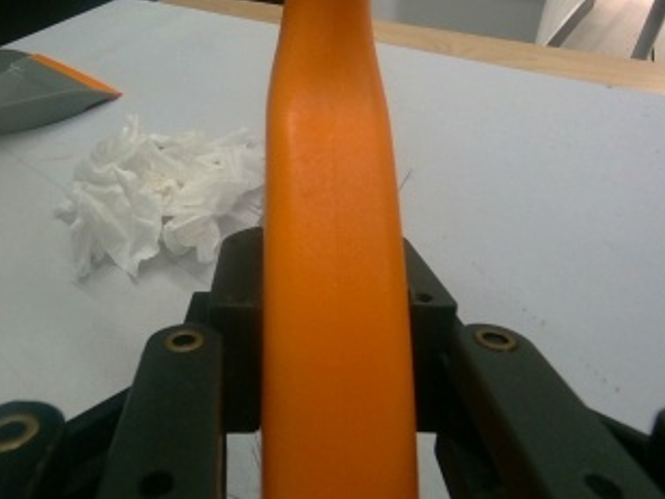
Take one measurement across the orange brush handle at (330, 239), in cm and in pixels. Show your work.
Actual span ~ 2.1 cm
Edges: (266, 239), (400, 239)
Apparent span = 400 - 266 = 134 px
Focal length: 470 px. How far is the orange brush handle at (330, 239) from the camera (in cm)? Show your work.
Distance from the camera = focal length * actual span / apparent span = 470 * 2.1 / 134 = 7.4 cm
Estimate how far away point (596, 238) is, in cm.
23.6
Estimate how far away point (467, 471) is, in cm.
6.6
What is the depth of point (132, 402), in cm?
5.9
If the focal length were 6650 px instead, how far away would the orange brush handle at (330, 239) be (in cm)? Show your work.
Distance from the camera = focal length * actual span / apparent span = 6650 * 2.1 / 134 = 104.2 cm
